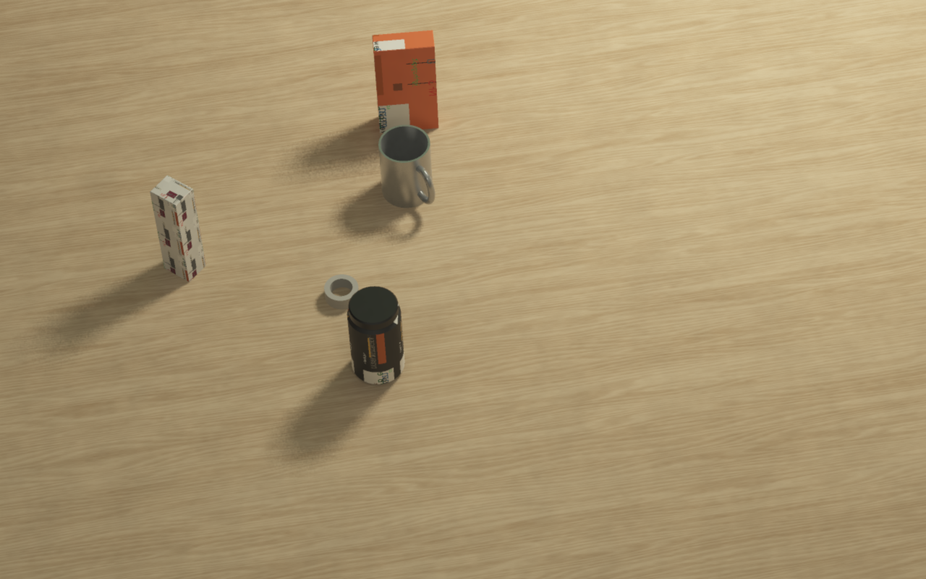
Pixel (x=580, y=562) — depth?
312 cm.
The jar at (x=375, y=335) — depth?
322 cm.
The box at (x=178, y=228) — depth?
335 cm.
Pixel (x=393, y=137) — depth?
350 cm.
Pixel (x=406, y=263) — depth?
345 cm.
